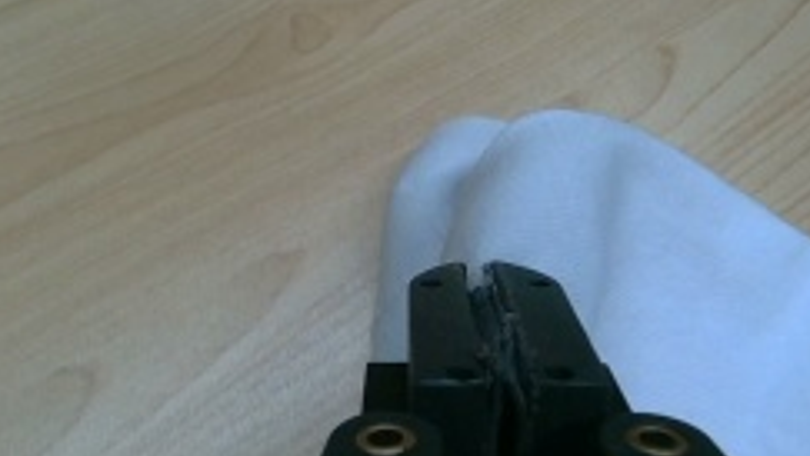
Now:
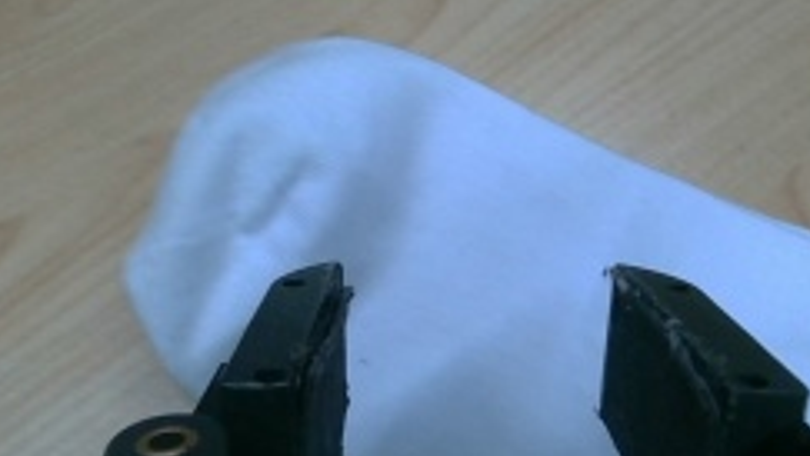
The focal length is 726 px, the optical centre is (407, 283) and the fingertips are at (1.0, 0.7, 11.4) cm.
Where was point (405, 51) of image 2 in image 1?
[631, 125]
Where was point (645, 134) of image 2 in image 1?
out of view
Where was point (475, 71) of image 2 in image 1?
[699, 151]
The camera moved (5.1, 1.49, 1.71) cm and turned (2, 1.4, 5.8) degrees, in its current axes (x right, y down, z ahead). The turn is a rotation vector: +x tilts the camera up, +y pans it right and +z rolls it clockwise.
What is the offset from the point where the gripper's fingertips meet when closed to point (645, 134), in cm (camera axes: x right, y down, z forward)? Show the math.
In image 1: out of view, so can't triangulate
Depth by eye ≈ 15.9 cm
Right of the camera = (x − centre x) × depth / focal length = (645 − 407) × 15.9 / 726 = 5.2 cm
Down from the camera = (y − centre y) × depth / focal length = (134 − 283) × 15.9 / 726 = -3.3 cm
Offset = (right, down, depth) − fingertips = (5.2, -3.3, 15.9) − (1.0, 0.7, 11.4) = (4.2, -4.0, 4.5) cm
Between the fingers? no
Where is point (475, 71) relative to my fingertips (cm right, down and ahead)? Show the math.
In image 1: (699, 151)
Lens distortion: small
Without the rotation = (699, 151) rotated by (-2, -1.4, -5.8) degrees = (664, 151)
Parallax in x = 664 − 475 = 189 px
Pixels from centre = 664 − 407 = 257 px
Depth = (focal length × move right − pixels from centre × move ahead) / parallax = (726 × 5.1 − 257 × 1.71) / 189 = (3702.6 − 439.47) / 189 = 3263.13 / 189 = 17.3 cm
Right of the camera = (x − centre x) × depth / focal length = (475 − 407) × 17.3 / 726 = 1.6 cm
Down from the camera = (y − centre y) × depth / focal length = (71 − 283) × 17.3 / 726 = -5.1 cm
Offset = (right, down, depth) − fingertips = (1.6, -5.1, 17.3) − (1.0, 0.7, 11.4) = (0.6, -5.8, 5.9) cm
Between the fingers? no
